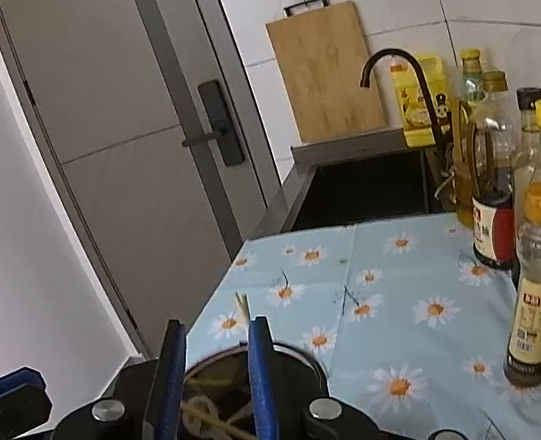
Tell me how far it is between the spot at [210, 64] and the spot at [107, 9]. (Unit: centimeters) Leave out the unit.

41.8

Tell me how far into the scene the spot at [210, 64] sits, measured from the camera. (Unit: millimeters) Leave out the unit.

1200

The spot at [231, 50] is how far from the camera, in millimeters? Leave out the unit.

1155

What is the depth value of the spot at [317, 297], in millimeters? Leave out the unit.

595

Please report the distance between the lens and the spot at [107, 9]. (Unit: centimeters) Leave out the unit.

117.4

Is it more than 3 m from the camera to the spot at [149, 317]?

no

